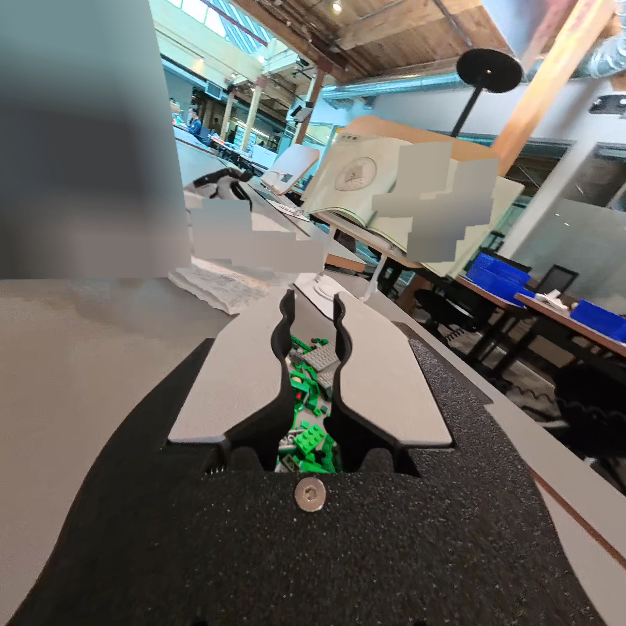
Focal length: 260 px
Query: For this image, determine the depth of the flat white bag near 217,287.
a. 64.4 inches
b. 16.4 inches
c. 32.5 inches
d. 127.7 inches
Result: b.
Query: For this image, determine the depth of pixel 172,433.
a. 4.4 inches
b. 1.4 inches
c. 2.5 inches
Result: c.
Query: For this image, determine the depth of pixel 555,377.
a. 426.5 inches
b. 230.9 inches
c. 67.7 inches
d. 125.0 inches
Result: c.
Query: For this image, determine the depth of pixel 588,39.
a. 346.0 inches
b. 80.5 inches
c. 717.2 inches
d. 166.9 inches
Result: b.
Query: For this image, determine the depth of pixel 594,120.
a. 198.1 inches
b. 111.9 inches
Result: b.
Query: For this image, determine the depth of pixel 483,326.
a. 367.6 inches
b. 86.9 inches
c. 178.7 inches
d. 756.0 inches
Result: b.
